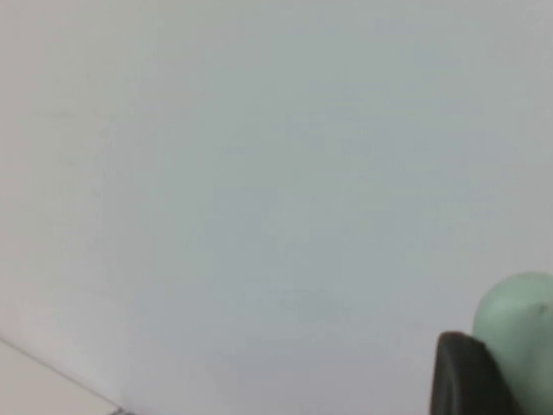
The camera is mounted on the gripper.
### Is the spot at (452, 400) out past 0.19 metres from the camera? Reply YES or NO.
NO

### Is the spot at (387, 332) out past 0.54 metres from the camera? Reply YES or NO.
NO

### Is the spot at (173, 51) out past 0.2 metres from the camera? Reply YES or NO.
YES

